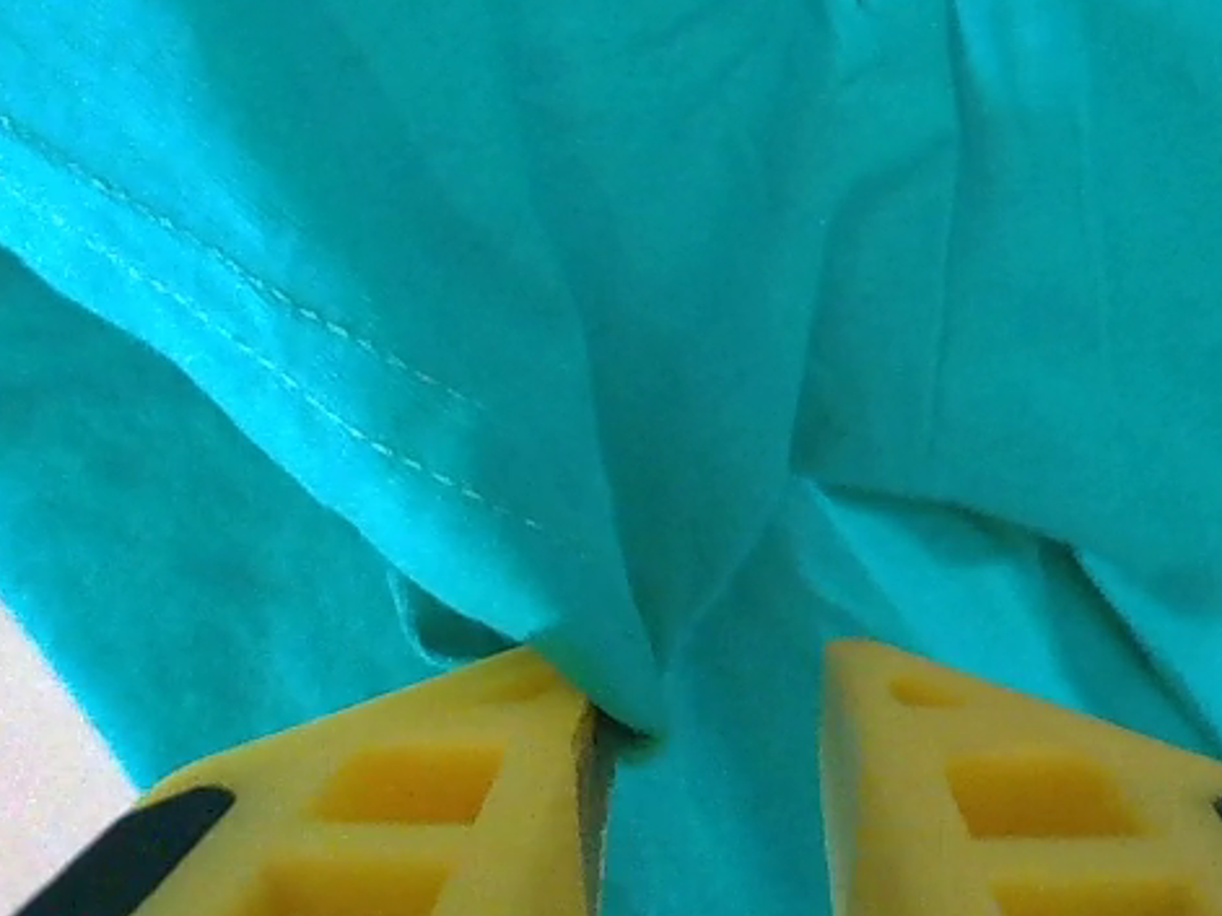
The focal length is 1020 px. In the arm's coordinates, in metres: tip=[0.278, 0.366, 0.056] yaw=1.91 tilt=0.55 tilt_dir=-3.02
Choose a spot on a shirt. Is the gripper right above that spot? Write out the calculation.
Shirt: pixel (1049, 86)
Spot straight below the gripper: (695, 631)
Gap right in the image ~ 0.044 m
Gap up in the image ~ 0.066 m
Image right, in the arm's axes = (cos(yaw), sin(yaw)) = (cos(1.91), sin(1.91)) = (-0.333, 0.943)
Image up, in the arm's axes = (-sin(yaw), cos(yaw)) = (-0.943, -0.333)
Move = gap right * image right + gap up * image up = 0.044 * (-0.333, 0.943) + 0.066 * (-0.943, -0.333) = (-0.077, 0.020) m
New position = tip + move = (0.278, 0.366) + (-0.077, 0.020) = (0.201, 0.386) m
Length of the move = sqrt((-0.077)**2 + 0.020**2) = 0.080 m
Lined up (within 0.02 m)? 0.080 >= 0.02, so no
